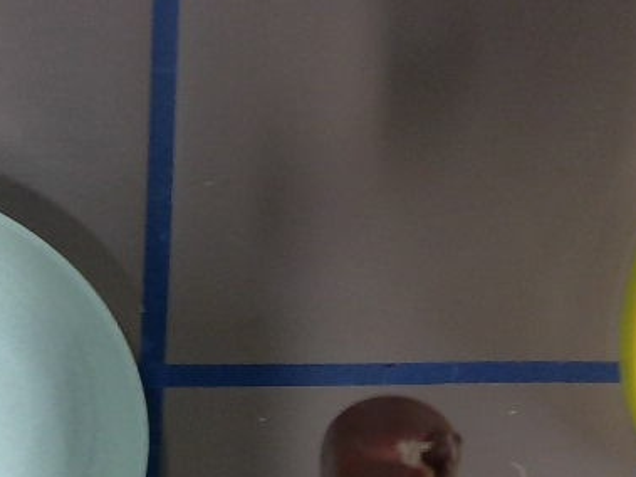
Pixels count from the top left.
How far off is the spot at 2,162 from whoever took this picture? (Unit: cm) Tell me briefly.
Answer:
From where the picture was taken, the spot at 2,162 is about 29 cm away.
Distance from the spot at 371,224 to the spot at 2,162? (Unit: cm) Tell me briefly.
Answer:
The real-world distance between the spot at 2,162 and the spot at 371,224 is approximately 15 cm.
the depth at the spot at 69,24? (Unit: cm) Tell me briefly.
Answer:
The distance from the camera to the spot at 69,24 is 29 cm.
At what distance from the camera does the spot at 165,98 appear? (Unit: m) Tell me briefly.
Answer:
The distance from the camera to the spot at 165,98 is 0.30 m.
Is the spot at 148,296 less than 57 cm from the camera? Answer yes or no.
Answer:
yes
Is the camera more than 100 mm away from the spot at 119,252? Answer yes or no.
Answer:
yes
